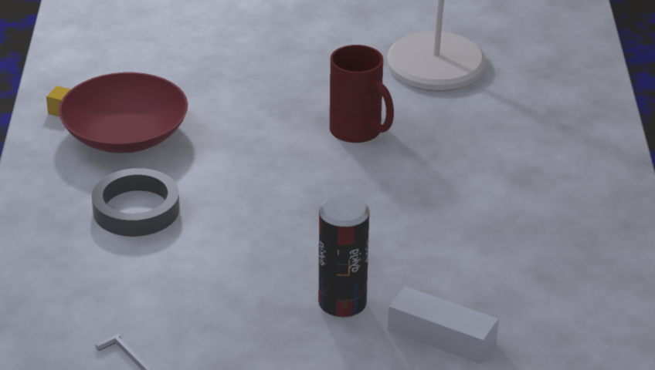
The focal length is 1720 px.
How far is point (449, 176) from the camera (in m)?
2.085
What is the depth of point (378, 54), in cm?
211.7
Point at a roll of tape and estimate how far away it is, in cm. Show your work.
Pixel: (139, 220)
Opposite edges: (92, 202), (178, 202)
Apparent size = 178 - 92 = 86 px
Physical size ~ 10.0 cm
Depth = focal length * physical size / apparent size = 1720 * 10.0 / 86 = 200.0 cm
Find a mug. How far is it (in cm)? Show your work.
Pixel: (358, 94)
Opposite edges: (361, 45), (361, 142)
Apparent size = 142 - 45 = 97 px
Physical size ~ 12.0 cm
Depth = focal length * physical size / apparent size = 1720 * 12.0 / 97 = 212.8 cm
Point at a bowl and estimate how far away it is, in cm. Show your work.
Pixel: (123, 111)
Opposite edges: (59, 112), (185, 112)
Apparent size = 185 - 59 = 126 px
Physical size ~ 15.6 cm
Depth = focal length * physical size / apparent size = 1720 * 15.6 / 126 = 213.0 cm
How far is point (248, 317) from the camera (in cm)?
187.2
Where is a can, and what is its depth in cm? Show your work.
Pixel: (343, 256)
Opposite edges: (319, 256), (368, 256)
Apparent size = 368 - 319 = 49 px
Physical size ~ 5.2 cm
Depth = focal length * physical size / apparent size = 1720 * 5.2 / 49 = 182.5 cm
